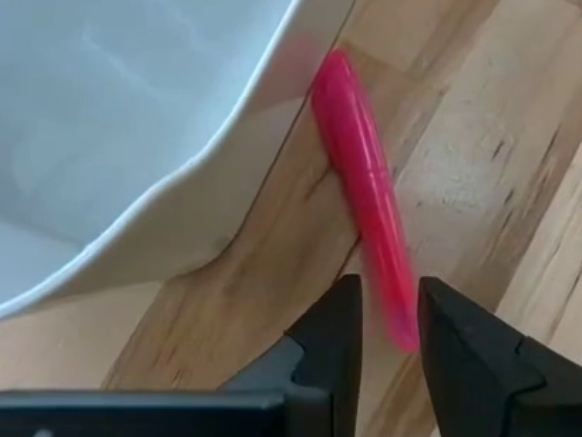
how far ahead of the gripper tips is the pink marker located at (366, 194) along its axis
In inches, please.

Roughly 1.2 in

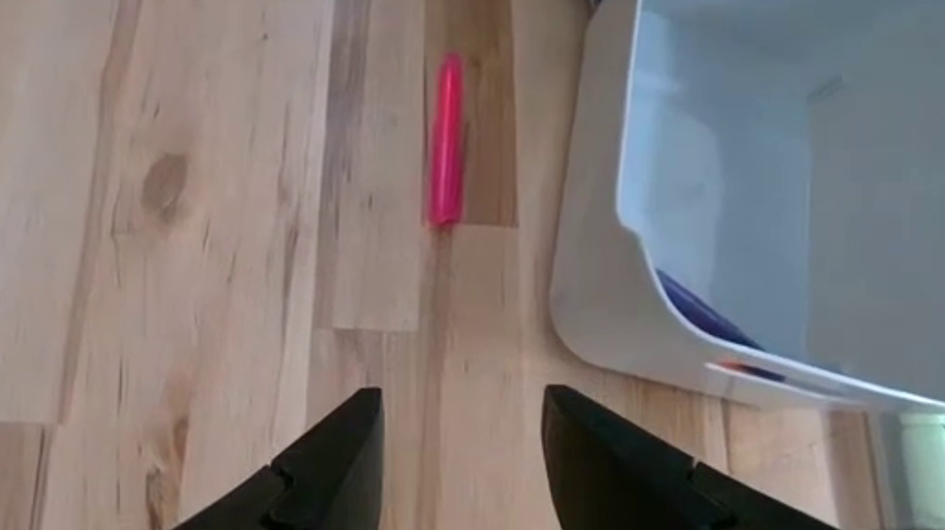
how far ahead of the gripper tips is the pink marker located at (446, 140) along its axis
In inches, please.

Roughly 7.1 in

